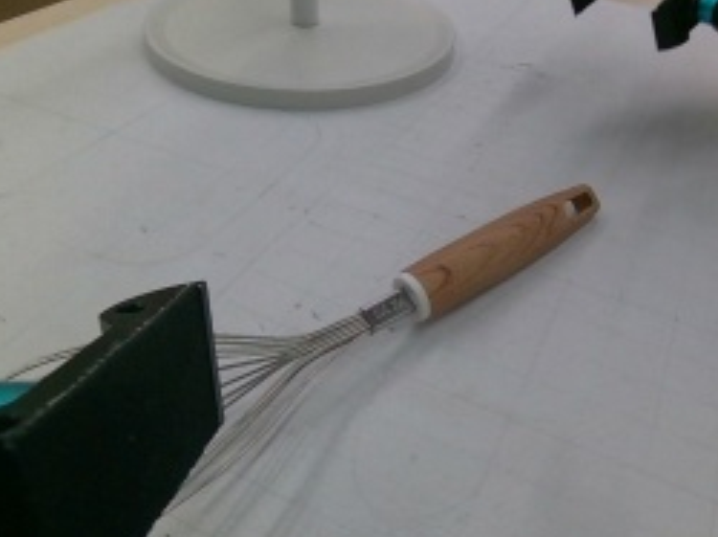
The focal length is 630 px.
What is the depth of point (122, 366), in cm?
7.1
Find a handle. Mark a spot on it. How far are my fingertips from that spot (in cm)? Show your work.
Where the fingertips would meet: at (507, 317), depth: about 11.4 cm
Handle: at (460, 271), depth: about 24.7 cm
Forward = object depth - fingertip depth = 24.7 - 11.4 = 13.3 cm
Right of the fingertips: about -0.7 cm
Down from the fingertips: about -0.9 cm
Distance = sqrt(forward^2 + right^2 + down^2) = sqrt(13.3^2 + (-0.7)^2 + (-0.9)^2) = 13.3 cm
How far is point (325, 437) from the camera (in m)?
0.206
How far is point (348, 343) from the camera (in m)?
0.238
